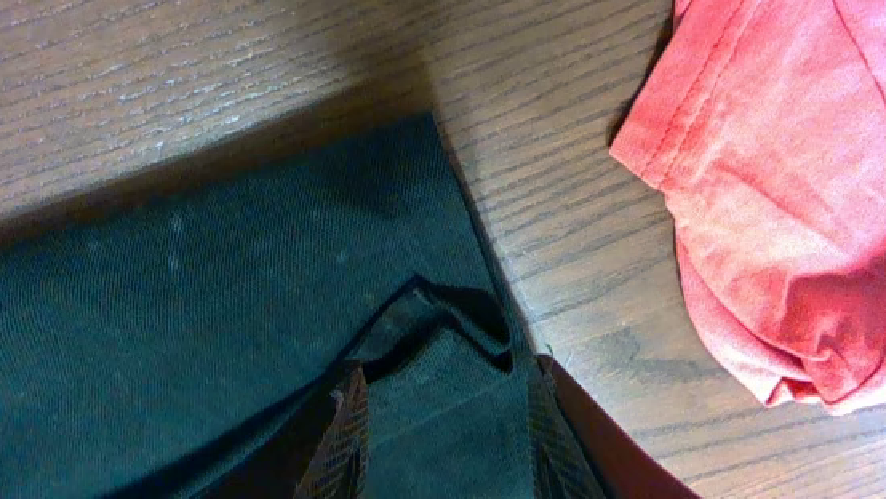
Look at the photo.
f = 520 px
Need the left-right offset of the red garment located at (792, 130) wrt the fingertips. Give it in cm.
Looks like 11.0 cm to the right.
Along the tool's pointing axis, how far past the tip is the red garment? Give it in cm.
8.8 cm along the approach axis.
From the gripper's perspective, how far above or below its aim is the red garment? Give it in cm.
Go 2.6 cm up.
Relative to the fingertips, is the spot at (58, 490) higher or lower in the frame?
The spot at (58, 490) is lower in the frame.
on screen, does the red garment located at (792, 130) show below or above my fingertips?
The red garment located at (792, 130) appears above the fingertips in the image.
